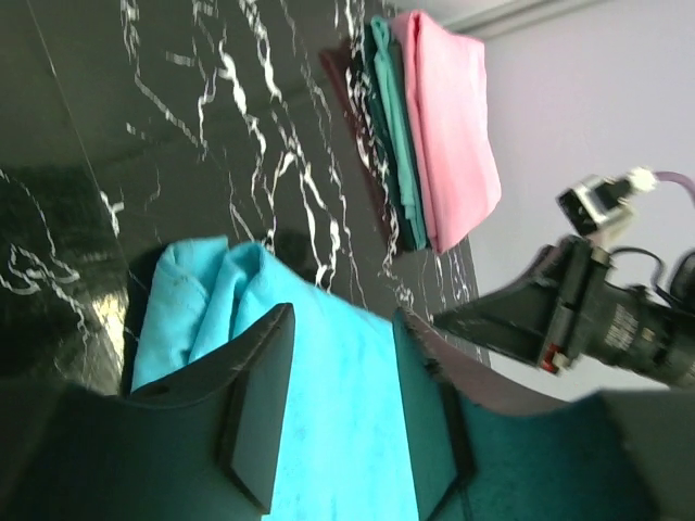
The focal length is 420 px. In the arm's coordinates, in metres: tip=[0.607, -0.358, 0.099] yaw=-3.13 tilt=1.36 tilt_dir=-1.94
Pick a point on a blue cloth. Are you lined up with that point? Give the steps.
Blue cloth: at (343, 466)
Spot straight below the gripper: (228, 328)
Offset right in the image ~ 0.096 m
Offset up in the image ~ -0.067 m
Image right, in the arm's axes = (cos(yaw), sin(yaw)) = (cos(-3.13), sin(-3.13)) = (-1.000, -0.012)
Image up, in the arm's axes = (-sin(yaw), cos(yaw)) = (0.012, -1.000)
Move = offset right * image right + offset up * image up = 0.096 * (-1.000, -0.012) + (-0.067) * (0.012, -1.000) = (-0.097, 0.066) m
New position = tip + move = (0.607, -0.358) + (-0.097, 0.066) = (0.510, -0.292) m
Distance to move = sqrt((-0.097)**2 + 0.066**2) = 0.117 m
Lined up (within 0.02 m)? 0.117 >= 0.02, so no
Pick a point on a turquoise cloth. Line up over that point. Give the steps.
Turquoise cloth: at (389, 73)
Spot straight below the gripper: (228, 328)
Offset right in the image ~ 0.162 m
Offset up in the image ~ 0.244 m
Image right, in the arm's axes = (cos(yaw), sin(yaw)) = (cos(-3.13), sin(-3.13)) = (-1.000, -0.012)
Image up, in the arm's axes = (-sin(yaw), cos(yaw)) = (0.012, -1.000)
Move = offset right * image right + offset up * image up = 0.162 * (-1.000, -0.012) + 0.244 * (0.012, -1.000) = (-0.159, -0.246) m
New position = tip + move = (0.607, -0.358) + (-0.159, -0.246) = (0.448, -0.604) m
Distance to move = sqrt((-0.159)**2 + (-0.246)**2) = 0.293 m
Already lined up (within 0.02 m)? 0.293 >= 0.02, so no
